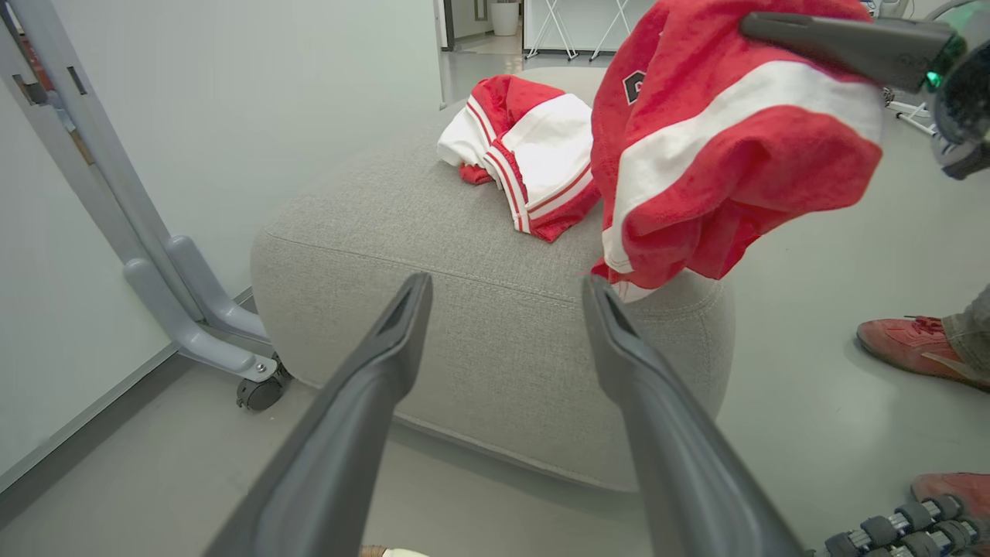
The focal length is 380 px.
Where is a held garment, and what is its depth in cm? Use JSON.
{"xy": [712, 146], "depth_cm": 15.4}
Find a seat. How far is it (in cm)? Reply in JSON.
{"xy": [463, 255], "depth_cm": 36.1}
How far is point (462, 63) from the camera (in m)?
3.522
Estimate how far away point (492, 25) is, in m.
4.699
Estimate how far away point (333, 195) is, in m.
0.449
